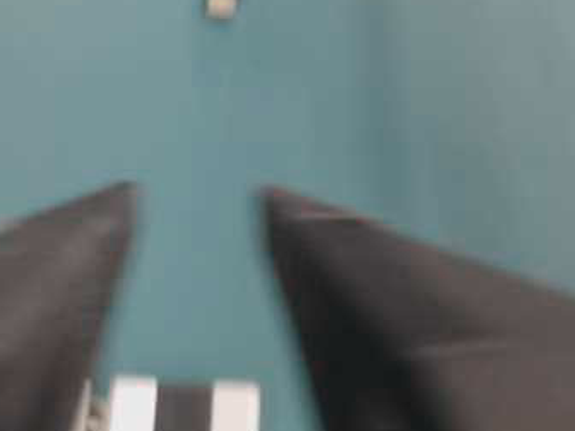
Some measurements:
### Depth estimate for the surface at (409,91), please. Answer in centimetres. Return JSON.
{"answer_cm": 46.7}

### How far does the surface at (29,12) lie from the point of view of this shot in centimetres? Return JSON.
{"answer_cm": 48.5}

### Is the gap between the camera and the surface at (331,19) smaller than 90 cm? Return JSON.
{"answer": true}

